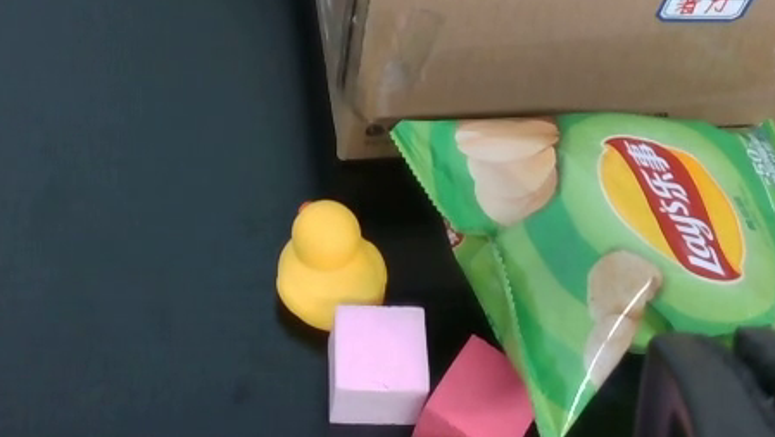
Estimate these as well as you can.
camera to the pink cube near (x=377, y=344) distance pls
I need it in inches. Reply in plain English.
=> The pink cube near (x=377, y=344) sits about 16.1 in away.
Edge to edge, how wide is the pink cube near (x=377, y=344), in inches? Reply in plain English.
=> It measures about 1.5 in.
